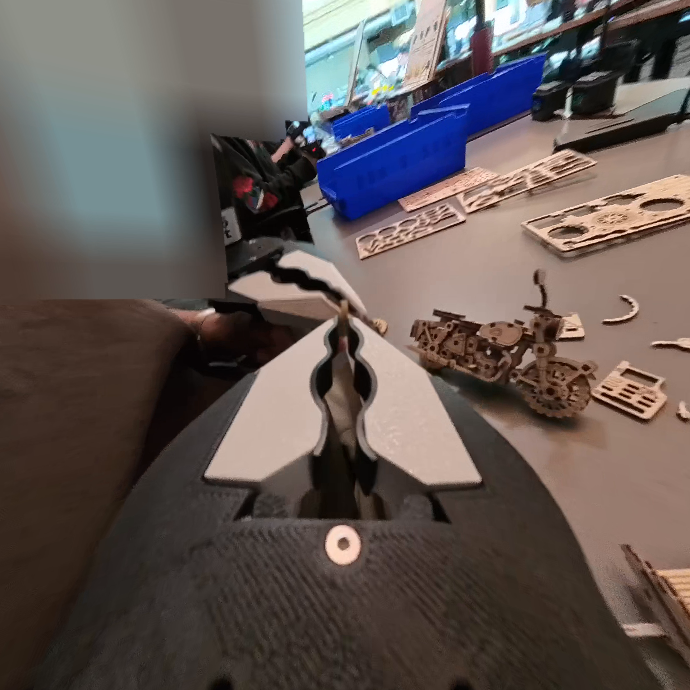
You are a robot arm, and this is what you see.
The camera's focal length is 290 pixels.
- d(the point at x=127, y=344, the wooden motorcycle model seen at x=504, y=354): 24.9cm
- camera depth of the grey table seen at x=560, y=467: 16.6cm
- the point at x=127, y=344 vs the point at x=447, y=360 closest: the point at x=127, y=344
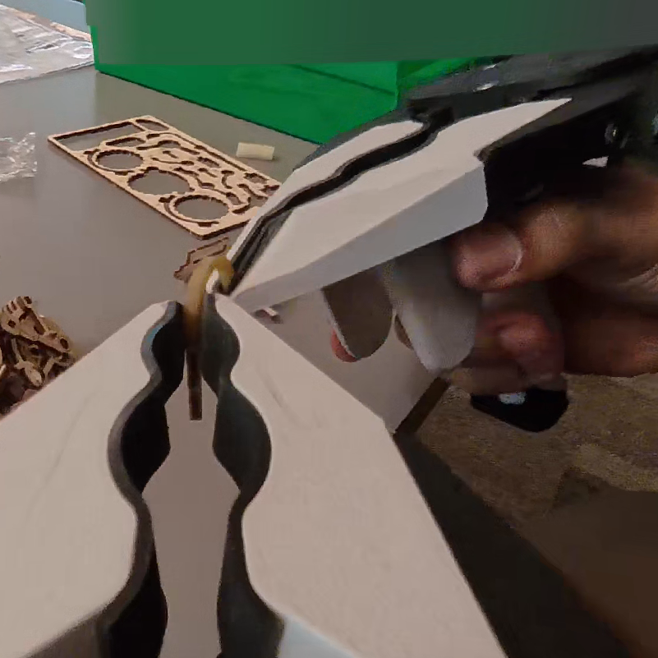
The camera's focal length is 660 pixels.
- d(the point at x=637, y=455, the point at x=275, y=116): 121.2cm
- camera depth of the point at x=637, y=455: 145.5cm
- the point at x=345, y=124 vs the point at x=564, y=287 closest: the point at x=564, y=287
